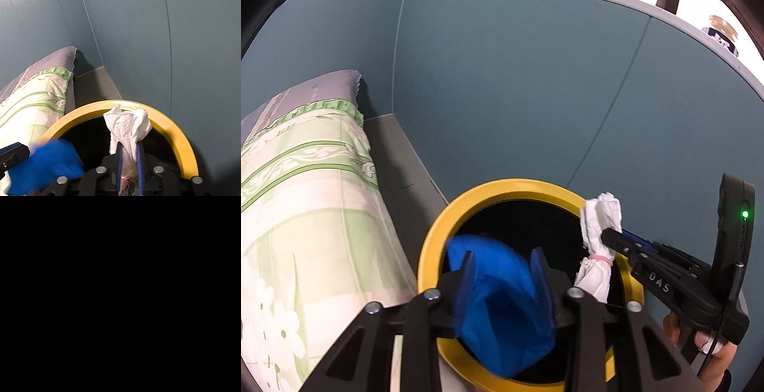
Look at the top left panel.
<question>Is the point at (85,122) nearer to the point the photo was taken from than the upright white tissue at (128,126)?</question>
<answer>Nope</answer>
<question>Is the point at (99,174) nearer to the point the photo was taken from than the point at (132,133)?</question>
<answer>Yep</answer>
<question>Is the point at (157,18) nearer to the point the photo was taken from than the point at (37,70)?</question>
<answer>Yep</answer>
